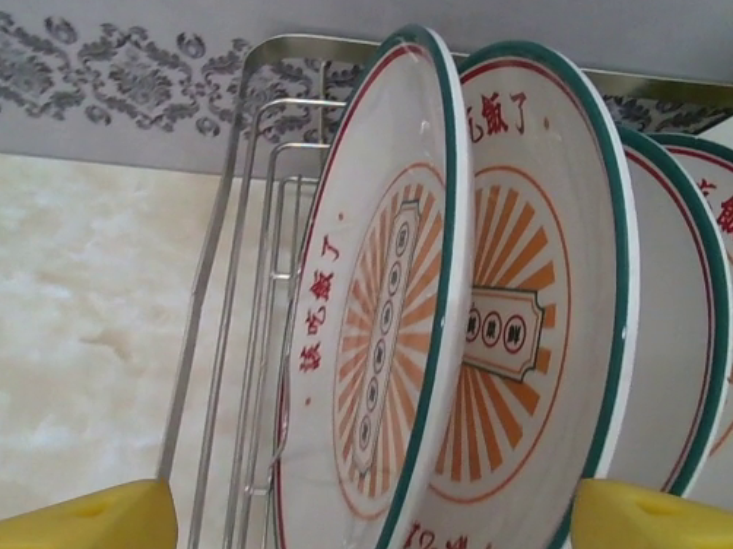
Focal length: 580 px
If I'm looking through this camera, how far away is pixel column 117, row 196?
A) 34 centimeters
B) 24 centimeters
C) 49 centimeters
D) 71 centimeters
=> A) 34 centimeters
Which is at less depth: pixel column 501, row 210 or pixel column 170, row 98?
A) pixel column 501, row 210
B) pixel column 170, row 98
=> A) pixel column 501, row 210
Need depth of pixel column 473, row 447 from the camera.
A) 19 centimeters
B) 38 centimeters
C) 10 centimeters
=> A) 19 centimeters
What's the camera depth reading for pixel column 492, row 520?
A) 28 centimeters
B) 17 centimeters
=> B) 17 centimeters
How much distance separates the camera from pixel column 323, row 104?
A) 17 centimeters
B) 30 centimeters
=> B) 30 centimeters
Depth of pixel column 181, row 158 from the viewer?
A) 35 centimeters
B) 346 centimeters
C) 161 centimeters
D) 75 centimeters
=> A) 35 centimeters
